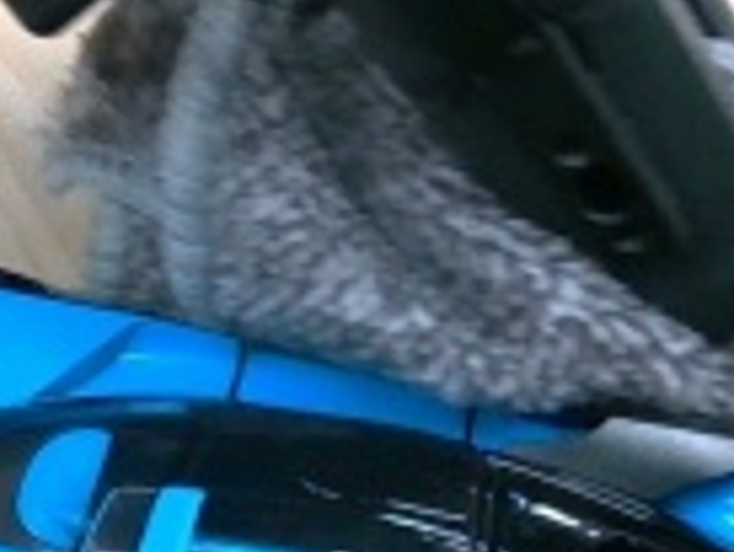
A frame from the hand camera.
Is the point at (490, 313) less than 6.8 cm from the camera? no
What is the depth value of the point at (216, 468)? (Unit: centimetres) 11.0 cm
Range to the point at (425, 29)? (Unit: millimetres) 95 mm
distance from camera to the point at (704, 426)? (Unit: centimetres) 11.8 cm
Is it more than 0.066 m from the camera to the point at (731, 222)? yes
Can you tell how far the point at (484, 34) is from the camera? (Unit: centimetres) 9.9 cm
